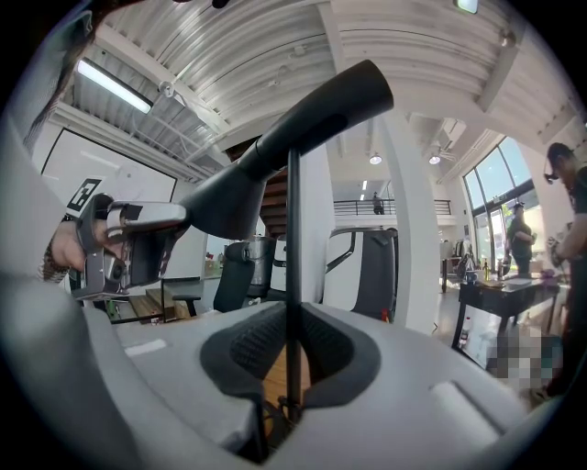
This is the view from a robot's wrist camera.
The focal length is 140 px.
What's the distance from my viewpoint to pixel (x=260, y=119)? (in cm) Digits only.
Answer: 138.2
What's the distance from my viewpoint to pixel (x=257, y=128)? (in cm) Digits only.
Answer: 152.2
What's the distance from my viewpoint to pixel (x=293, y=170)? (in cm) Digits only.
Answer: 11.1
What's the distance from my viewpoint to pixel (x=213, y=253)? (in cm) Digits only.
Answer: 343.2
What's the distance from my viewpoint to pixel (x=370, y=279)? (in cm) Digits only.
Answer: 111.9
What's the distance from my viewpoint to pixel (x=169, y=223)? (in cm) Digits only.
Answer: 13.4
